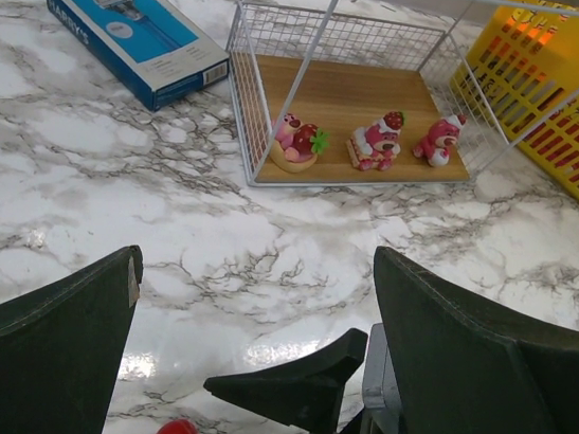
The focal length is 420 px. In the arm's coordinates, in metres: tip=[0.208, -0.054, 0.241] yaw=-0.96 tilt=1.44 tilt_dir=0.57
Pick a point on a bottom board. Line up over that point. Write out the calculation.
Bottom board: at (340, 98)
Spot straight below the gripper: (185, 372)
Offset right in the picture ≈ 0.159 m
Offset up in the picture ≈ 0.338 m
Picture right, in the arm's axes = (cos(yaw), sin(yaw)) = (cos(-0.96), sin(-0.96)) = (0.574, -0.819)
Picture up, in the arm's axes = (-sin(yaw), cos(yaw)) = (0.819, 0.574)
Move = offset right × picture right + offset up × picture up = 0.159 × (0.574, -0.819) + 0.338 × (0.819, 0.574) = (0.368, 0.064) m
New position = tip + move = (0.208, -0.054) + (0.368, 0.064) = (0.576, 0.010) m
Length of the move = √(0.368² + 0.064²) = 0.374 m
Lined up to begin with (within 0.02 m)? 0.374 ≥ 0.02, so no
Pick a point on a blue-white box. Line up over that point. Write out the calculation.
Blue-white box: at (149, 46)
Spot straight below the gripper: (185, 372)
Offset right in the picture ≈ -0.081 m
Offset up in the picture ≈ 0.331 m
Picture right, in the arm's axes = (cos(yaw), sin(yaw)) = (cos(-0.96), sin(-0.96)) = (0.574, -0.819)
Picture up, in the arm's axes = (-sin(yaw), cos(yaw)) = (0.819, 0.574)
Move = offset right × picture right + offset up × picture up = -0.081 × (0.574, -0.819) + 0.331 × (0.819, 0.574) = (0.225, 0.256) m
New position = tip + move = (0.208, -0.054) + (0.225, 0.256) = (0.433, 0.202) m
Length of the move = √(0.225² + 0.256²) = 0.341 m
Lined up to begin with (within 0.02 m)? 0.341 ≥ 0.02, so no
